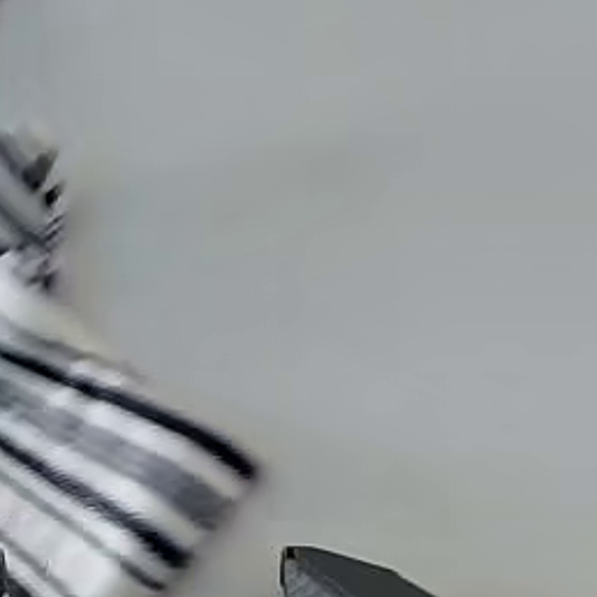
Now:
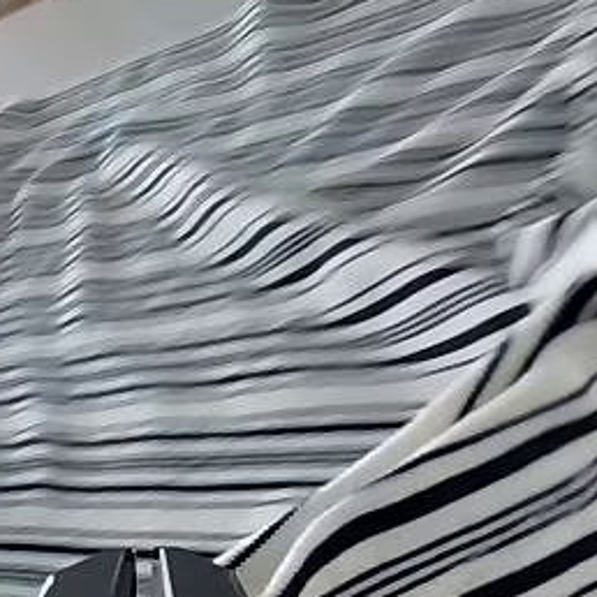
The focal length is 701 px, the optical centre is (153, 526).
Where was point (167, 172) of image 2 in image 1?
out of view
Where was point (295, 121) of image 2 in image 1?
out of view
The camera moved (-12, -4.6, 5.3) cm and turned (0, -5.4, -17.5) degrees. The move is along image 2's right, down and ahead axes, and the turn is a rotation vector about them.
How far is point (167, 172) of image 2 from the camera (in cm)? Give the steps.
In image 1: out of view, so can't triangulate
Depth by eye ≈ 29.3 cm
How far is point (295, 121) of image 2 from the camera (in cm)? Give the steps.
In image 1: out of view, so can't triangulate
Depth by eye ≈ 26.7 cm
